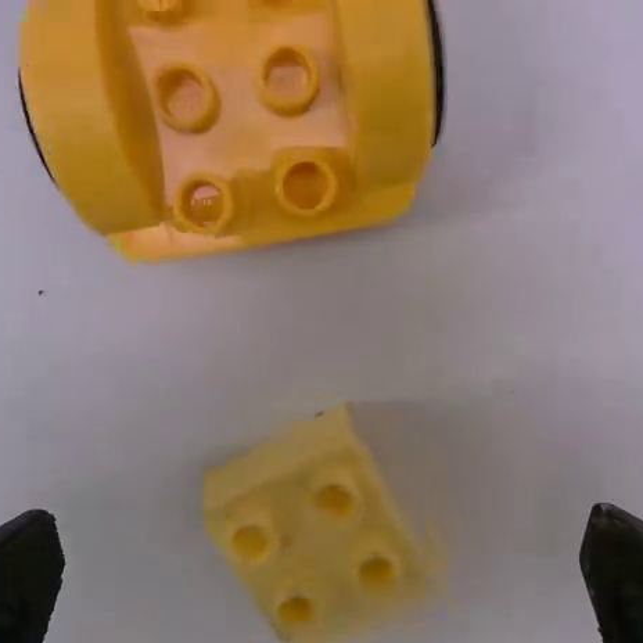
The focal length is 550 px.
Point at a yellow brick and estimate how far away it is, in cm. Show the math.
Location: (306, 525)
Opposite edges: (264, 443), (361, 627)
Size in pixels = √((361 − 264)² + (627 − 443)²) = 208 px
Physical size ≈ 4.0 cm
Distance from the camera = focal length × physical size / size in pixels = 550 × 4.0 / 208 = 10.6 cm
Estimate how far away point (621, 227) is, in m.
0.108
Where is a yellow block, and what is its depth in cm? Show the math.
Location: (201, 125)
Opposite edges: (35, 130), (434, 130)
Size in pixels = 434 − 35 = 399 px
Physical size ≈ 5.6 cm
Distance from the camera = focal length × physical size / size in pixels = 550 × 5.6 / 399 = 7.7 cm
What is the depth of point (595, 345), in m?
0.113
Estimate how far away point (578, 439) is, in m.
0.118
